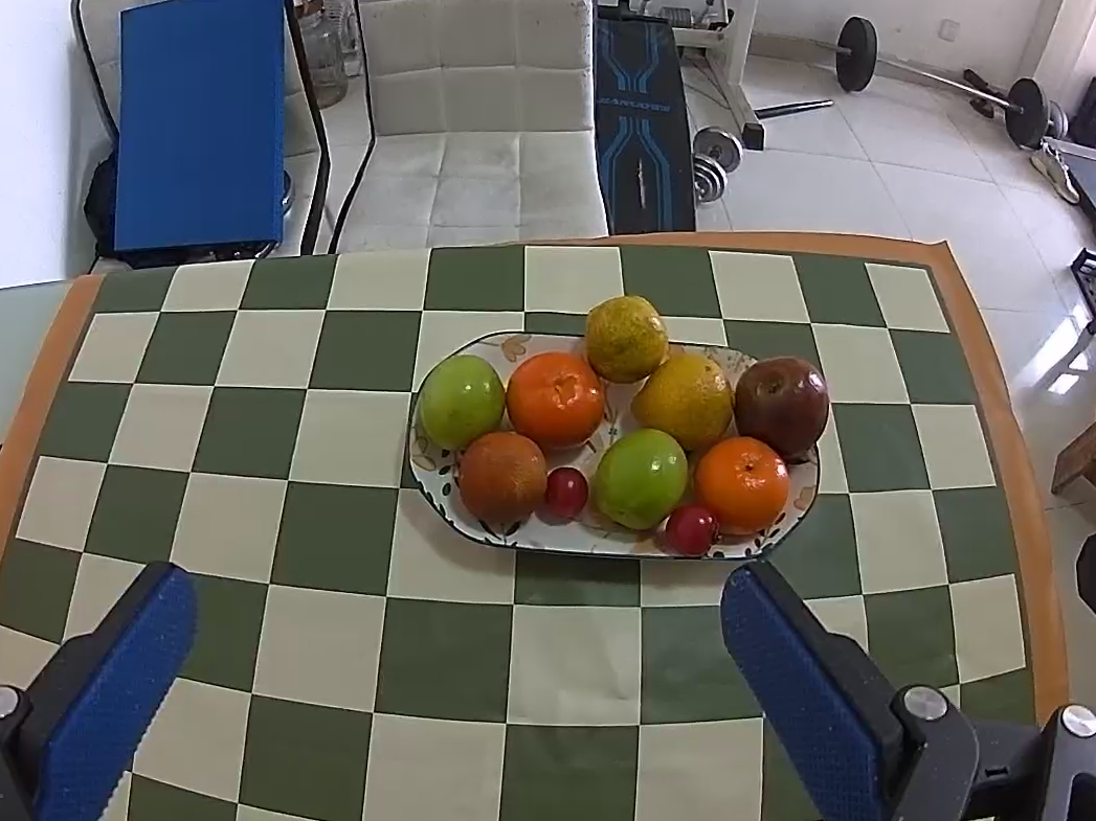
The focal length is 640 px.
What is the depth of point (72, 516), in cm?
43.5
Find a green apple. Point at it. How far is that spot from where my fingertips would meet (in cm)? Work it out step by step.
Where the fingertips would meet: at (454, 545), depth ≈ 13.1 cm
Green apple: at (463, 402), depth ≈ 39.8 cm
Ahead = object depth - fingertip depth = 39.8 - 13.1 = 26.7 cm
Right of the fingertips ≈ 0.5 cm
Down from the fingertips ≈ -2.0 cm
Distance = sqrt(ahead^2 + right^2 + down^2) = sqrt(26.7^2 + 0.5^2 + (-2.0)^2) = 26.8 cm
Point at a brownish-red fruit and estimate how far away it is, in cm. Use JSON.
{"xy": [501, 477], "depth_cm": 36.7}
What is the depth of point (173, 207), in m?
0.95
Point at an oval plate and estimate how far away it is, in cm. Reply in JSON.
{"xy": [803, 496], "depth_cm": 37.4}
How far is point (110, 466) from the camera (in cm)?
45.6
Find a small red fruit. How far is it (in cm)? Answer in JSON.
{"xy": [567, 493], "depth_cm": 38.9}
